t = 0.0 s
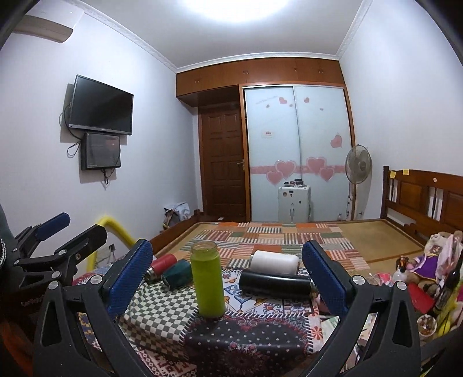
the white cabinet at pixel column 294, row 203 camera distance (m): 1.92
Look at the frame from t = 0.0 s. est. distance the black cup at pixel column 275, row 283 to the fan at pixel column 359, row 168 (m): 1.79
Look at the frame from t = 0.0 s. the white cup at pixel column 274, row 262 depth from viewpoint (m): 0.45
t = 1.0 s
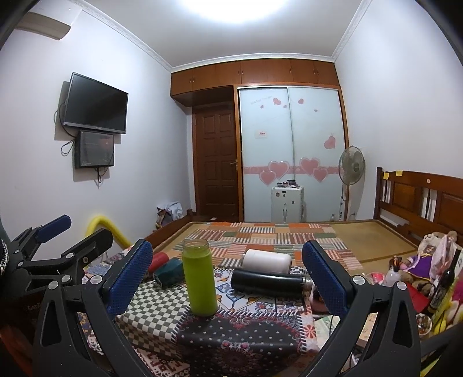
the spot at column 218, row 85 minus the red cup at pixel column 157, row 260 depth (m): 1.74
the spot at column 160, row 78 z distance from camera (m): 2.09
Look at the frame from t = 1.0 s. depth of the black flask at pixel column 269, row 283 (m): 0.39
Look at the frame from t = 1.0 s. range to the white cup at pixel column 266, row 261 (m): 0.46
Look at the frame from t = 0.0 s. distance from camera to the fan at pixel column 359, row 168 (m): 1.52
